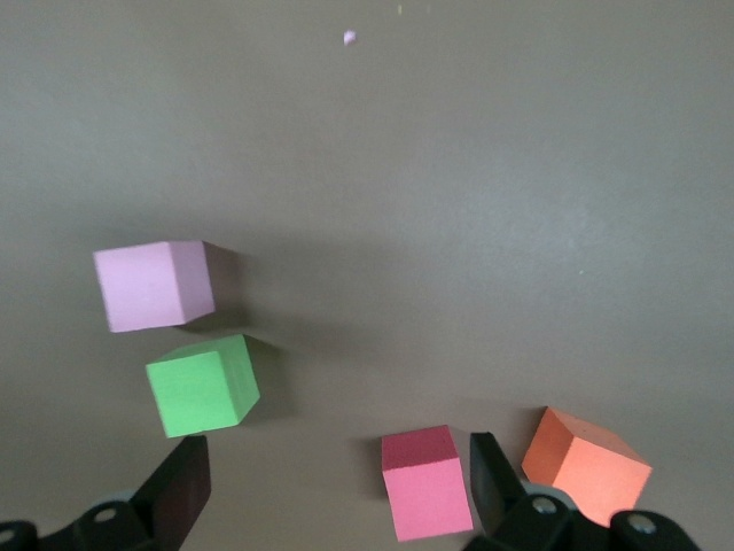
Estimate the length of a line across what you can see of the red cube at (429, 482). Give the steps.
True size ≈ 5.9 cm
Edges: (387, 491), (463, 476)
Size in the image = √((463 - 387)² + (491 - 476)²) = 77 px
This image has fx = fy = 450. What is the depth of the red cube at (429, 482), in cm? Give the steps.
Depth = focal length × true size / size in the image = 450 × 5.9 / 77 = 34.5 cm
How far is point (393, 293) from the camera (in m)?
0.38
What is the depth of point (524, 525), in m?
0.10
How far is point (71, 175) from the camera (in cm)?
38.5
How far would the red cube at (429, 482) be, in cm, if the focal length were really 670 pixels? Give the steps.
Depth = focal length × true size / size in the image = 670 × 5.9 / 77 = 51.3 cm
